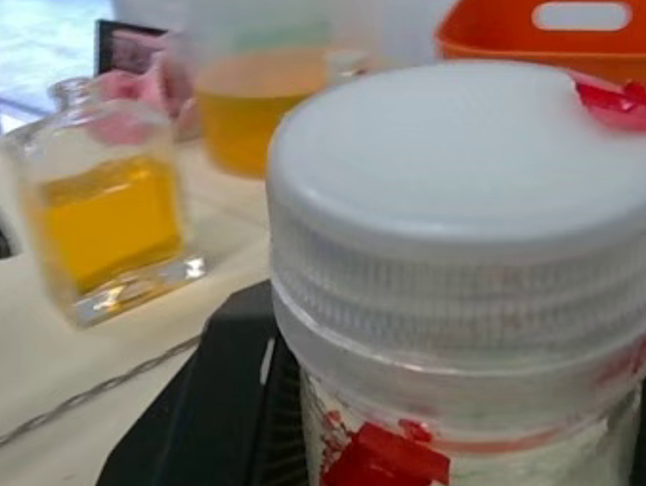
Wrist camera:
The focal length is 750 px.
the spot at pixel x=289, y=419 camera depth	2.7 inches
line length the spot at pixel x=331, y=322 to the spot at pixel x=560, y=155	0.9 inches
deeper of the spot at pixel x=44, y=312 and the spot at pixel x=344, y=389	the spot at pixel x=44, y=312
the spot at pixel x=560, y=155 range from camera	2.4 inches
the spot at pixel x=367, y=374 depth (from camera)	2.4 inches
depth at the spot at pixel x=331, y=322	2.4 inches
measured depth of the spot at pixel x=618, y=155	2.4 inches
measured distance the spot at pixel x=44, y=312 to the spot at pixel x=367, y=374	18.2 inches
